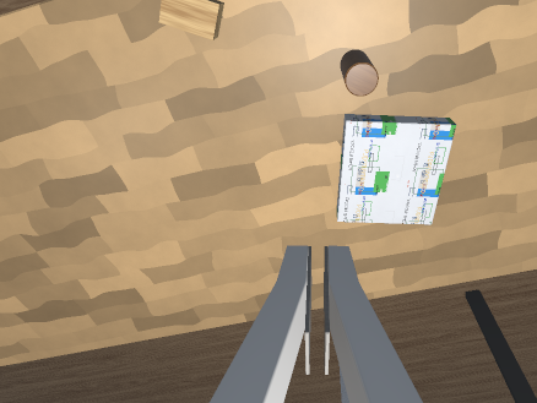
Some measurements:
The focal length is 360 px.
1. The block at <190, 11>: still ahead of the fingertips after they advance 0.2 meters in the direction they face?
Yep
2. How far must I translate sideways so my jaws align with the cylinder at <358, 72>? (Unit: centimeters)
Right 3.9 centimeters
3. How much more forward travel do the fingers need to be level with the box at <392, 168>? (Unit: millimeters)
About 314 millimeters
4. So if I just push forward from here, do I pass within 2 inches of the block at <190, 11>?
Nope
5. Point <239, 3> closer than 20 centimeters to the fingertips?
Nope
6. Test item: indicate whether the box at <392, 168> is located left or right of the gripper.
Right
